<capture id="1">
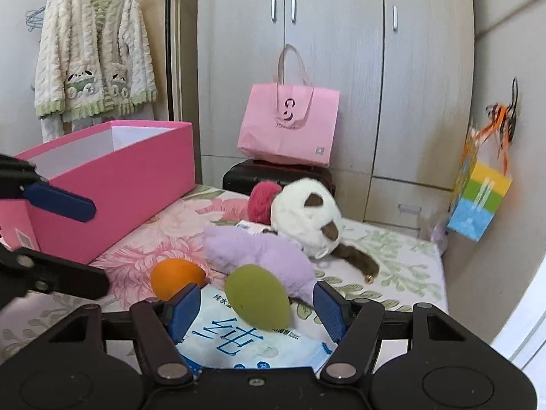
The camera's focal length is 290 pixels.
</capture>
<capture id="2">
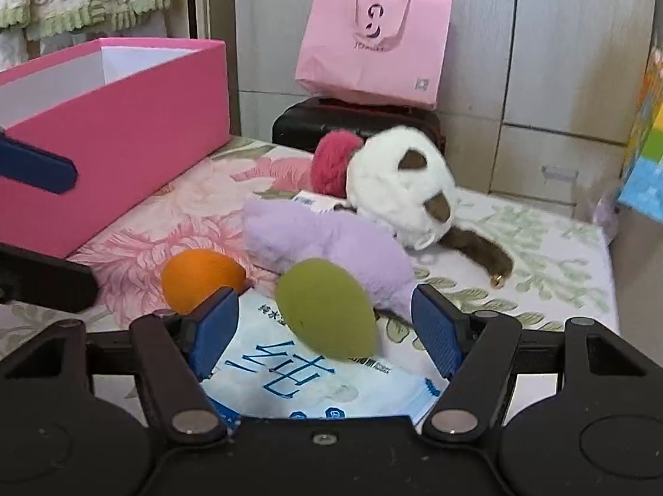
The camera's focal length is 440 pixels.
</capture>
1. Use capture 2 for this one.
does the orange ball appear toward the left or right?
left
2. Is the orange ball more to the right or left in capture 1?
left
